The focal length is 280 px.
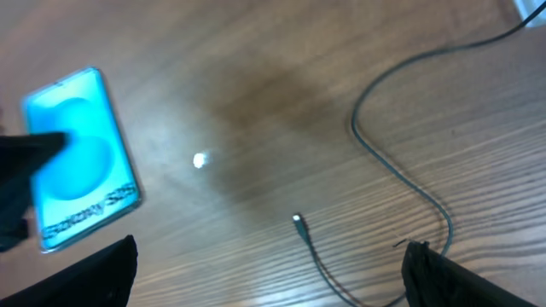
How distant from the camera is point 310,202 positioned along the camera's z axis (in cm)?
37.4

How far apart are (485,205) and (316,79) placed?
0.245 m

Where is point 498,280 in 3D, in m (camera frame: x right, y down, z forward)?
(0.263, 0.148, 0.316)

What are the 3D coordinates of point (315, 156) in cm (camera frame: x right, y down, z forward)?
(5.9, 0.5, 36.6)

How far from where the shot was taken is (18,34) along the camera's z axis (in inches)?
20.30

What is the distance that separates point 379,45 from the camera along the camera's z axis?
331 mm

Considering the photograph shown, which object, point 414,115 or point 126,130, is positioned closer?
point 414,115

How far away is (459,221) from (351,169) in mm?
137

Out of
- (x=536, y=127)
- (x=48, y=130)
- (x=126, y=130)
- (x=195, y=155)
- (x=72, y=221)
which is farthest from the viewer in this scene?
(x=126, y=130)

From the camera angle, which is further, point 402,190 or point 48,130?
point 402,190

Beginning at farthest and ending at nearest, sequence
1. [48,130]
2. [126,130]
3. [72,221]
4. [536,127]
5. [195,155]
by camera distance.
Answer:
[126,130]
[195,155]
[536,127]
[48,130]
[72,221]

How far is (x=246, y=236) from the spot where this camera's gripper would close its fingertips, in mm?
327

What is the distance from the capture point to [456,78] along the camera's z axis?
1.016 feet

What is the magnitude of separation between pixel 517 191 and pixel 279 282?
31.2 centimetres

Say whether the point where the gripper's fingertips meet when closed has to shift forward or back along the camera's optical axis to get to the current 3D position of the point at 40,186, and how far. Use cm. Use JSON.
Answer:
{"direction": "forward", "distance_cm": 9.8}

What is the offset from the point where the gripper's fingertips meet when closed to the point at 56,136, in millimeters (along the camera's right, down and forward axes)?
(-157, -47, 107)

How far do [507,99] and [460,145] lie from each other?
66 millimetres

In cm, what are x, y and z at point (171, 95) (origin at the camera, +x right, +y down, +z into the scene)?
(-15.2, -8.7, 42.5)

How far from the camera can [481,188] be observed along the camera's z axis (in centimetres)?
31.2

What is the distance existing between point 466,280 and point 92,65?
56.3 cm

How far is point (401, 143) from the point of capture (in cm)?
33.3

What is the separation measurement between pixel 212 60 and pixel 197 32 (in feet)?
0.159

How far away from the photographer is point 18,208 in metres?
0.207

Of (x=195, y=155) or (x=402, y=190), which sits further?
(x=195, y=155)

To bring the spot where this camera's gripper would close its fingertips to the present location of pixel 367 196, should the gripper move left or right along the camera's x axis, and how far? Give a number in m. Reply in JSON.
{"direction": "right", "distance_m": 0.123}

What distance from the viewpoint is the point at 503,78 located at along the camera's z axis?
0.973 ft

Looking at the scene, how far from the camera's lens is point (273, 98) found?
37.6 cm
